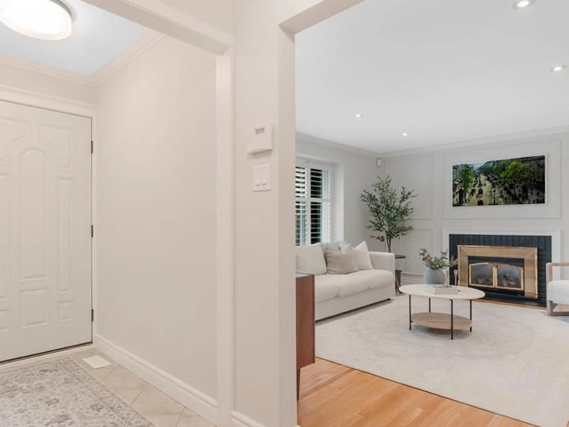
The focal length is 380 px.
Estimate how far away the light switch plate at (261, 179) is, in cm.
187.3
